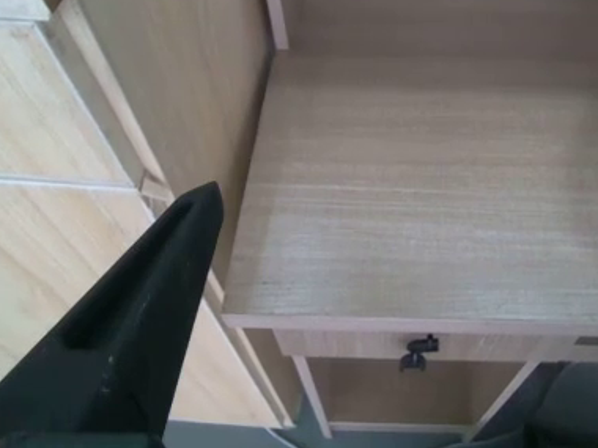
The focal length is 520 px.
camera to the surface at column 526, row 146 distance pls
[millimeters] Looks like 502 millimeters.
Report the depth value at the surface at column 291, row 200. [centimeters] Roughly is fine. Around 49 centimeters.
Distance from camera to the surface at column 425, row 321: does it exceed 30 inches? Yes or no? no
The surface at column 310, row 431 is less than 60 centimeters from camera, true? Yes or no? no
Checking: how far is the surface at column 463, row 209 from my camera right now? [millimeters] I'd estimate 467 millimeters.
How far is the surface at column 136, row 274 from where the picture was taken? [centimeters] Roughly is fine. I'd estimate 10 centimeters.
